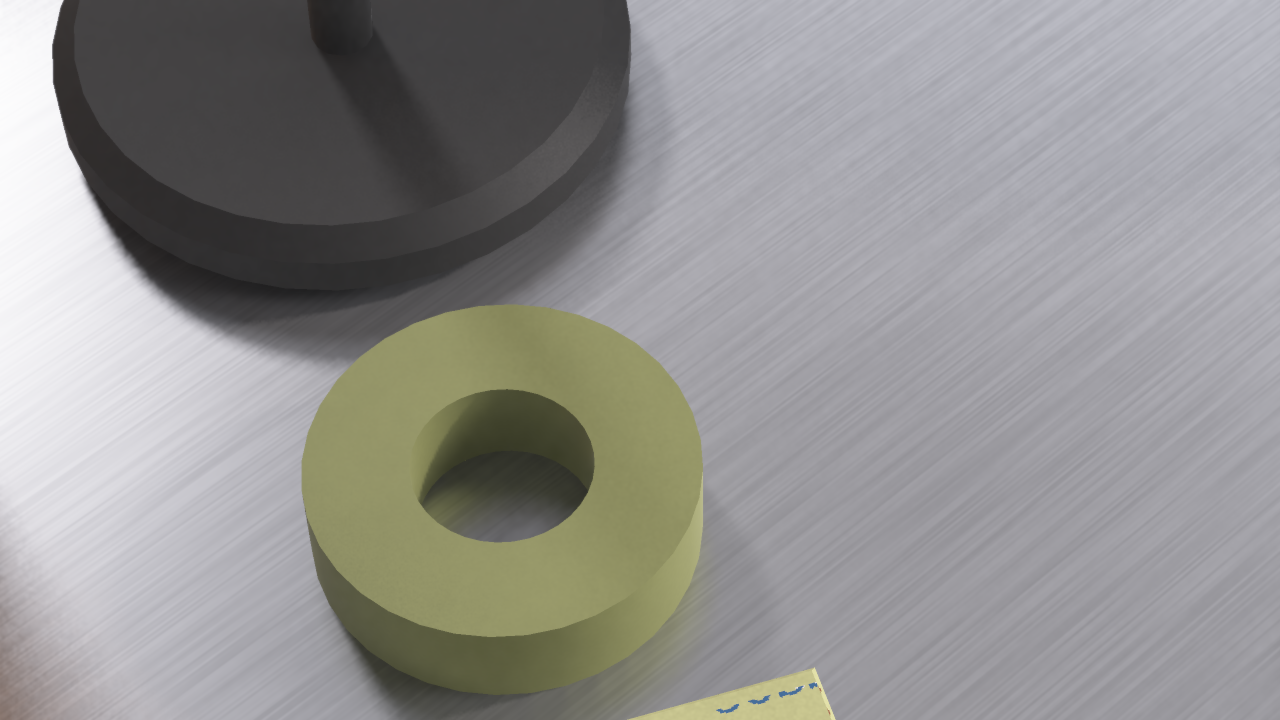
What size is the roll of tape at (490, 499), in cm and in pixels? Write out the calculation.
Real span ≈ 6.8 cm
Opposite edges: (303, 499), (702, 499)
Span in the image = 702 - 303 = 399 px
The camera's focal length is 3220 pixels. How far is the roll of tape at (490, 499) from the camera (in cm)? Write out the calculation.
Depth = focal length × real span / span in the image = 3220 × 6.8 / 399 = 54.9 cm
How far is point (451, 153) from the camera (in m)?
0.60
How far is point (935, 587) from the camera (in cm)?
56.1
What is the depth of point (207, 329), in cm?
59.6
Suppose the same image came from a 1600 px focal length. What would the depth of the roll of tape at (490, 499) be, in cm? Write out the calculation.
Depth = focal length × real span / span in the image = 1600 × 6.8 / 399 = 27.3 cm
